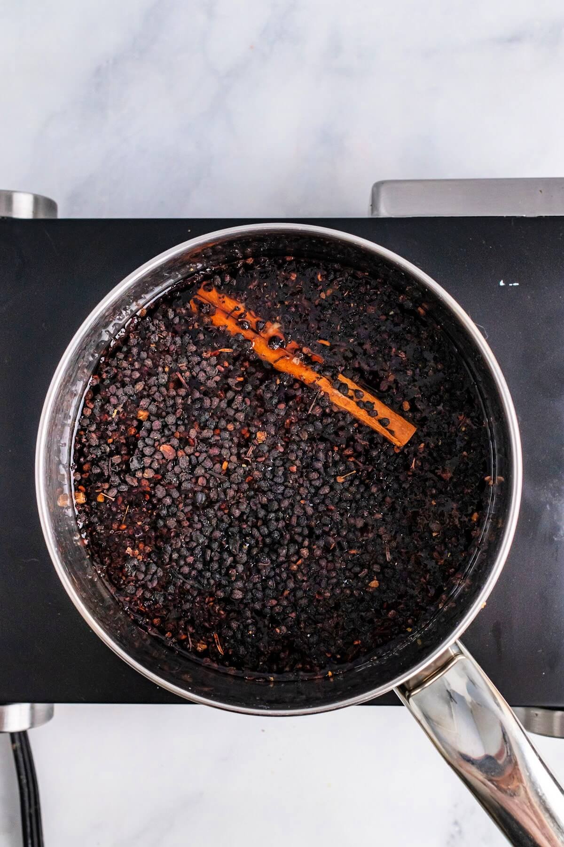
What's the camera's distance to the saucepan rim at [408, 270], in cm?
The saucepan rim at [408, 270] lies at roughly 30 centimeters from the camera.

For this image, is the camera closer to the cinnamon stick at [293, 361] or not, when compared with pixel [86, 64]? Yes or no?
Yes.

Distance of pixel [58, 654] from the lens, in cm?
Pixel [58, 654] lies at roughly 34 centimeters from the camera.

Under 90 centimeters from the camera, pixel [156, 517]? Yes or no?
Yes.

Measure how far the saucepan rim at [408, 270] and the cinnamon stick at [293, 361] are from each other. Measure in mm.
The direct distance between the saucepan rim at [408, 270] and the cinnamon stick at [293, 361] works out to 62 millimeters.

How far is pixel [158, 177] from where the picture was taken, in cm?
The depth of pixel [158, 177] is 41 centimeters.

